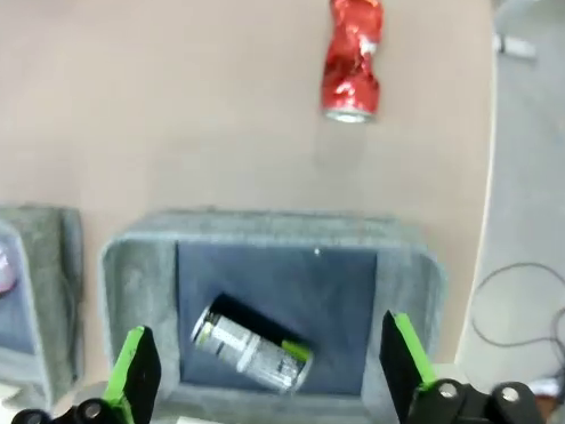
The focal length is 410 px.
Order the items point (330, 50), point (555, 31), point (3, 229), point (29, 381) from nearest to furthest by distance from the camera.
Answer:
1. point (3, 229)
2. point (330, 50)
3. point (29, 381)
4. point (555, 31)

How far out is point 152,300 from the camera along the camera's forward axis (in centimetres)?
40.0

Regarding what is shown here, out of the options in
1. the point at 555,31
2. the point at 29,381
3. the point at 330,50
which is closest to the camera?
the point at 330,50

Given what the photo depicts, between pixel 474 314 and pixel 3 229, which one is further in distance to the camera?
pixel 474 314

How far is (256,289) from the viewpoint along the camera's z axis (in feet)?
1.369

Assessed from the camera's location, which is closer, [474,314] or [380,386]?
[380,386]

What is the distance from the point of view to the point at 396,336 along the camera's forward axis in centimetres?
12.4

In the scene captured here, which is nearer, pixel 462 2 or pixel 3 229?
pixel 3 229

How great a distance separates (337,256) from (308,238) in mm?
110

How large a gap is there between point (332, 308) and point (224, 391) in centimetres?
15.1

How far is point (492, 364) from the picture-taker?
1.271 metres

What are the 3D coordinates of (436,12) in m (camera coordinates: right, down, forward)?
(0.170, -0.219, 0.400)

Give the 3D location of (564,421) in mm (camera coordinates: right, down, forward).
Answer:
(1060, 745, 1150)

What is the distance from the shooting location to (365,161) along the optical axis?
412 mm

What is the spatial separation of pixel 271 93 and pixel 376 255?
194 millimetres

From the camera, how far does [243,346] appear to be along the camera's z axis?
0.373m

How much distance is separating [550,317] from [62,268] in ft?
4.920

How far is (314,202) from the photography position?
0.417m

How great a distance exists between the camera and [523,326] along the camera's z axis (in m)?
1.255

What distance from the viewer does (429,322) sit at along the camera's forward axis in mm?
316

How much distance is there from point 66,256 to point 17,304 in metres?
0.118

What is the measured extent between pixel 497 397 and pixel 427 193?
33.8 cm

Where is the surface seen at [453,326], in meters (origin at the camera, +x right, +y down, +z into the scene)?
(0.187, 0.121, 0.415)
